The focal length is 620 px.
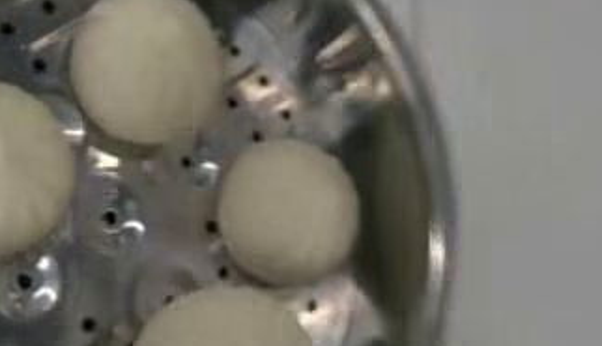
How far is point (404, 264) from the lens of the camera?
0.990 feet

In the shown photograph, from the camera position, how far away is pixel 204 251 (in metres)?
0.308

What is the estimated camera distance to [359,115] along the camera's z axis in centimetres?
32.5

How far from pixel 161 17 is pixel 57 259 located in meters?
0.119

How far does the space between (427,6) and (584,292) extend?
12.52 inches

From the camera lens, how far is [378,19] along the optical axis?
0.312 meters

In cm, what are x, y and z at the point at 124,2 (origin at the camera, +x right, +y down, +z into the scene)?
(-7.9, -7.5, 27.3)

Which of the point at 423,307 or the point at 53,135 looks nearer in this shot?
the point at 53,135

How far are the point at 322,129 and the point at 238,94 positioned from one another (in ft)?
0.160

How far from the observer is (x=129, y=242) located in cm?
29.2

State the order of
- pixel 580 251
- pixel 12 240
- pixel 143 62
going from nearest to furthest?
1. pixel 12 240
2. pixel 143 62
3. pixel 580 251

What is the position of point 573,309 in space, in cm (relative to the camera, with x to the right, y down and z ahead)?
(18.5, 9.6, 45.1)

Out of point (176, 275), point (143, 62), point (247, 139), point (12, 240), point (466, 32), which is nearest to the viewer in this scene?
point (12, 240)

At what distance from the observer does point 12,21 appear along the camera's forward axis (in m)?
0.291

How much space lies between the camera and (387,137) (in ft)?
1.043

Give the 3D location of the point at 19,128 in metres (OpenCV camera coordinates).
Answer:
(-0.111, -0.018, 0.231)

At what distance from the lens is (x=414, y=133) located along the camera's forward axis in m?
0.310

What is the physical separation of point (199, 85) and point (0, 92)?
87 mm

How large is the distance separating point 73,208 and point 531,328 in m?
0.342

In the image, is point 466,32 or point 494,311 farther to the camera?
point 466,32

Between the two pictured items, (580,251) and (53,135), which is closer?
(53,135)

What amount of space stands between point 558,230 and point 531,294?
0.050m

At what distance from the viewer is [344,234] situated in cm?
30.1
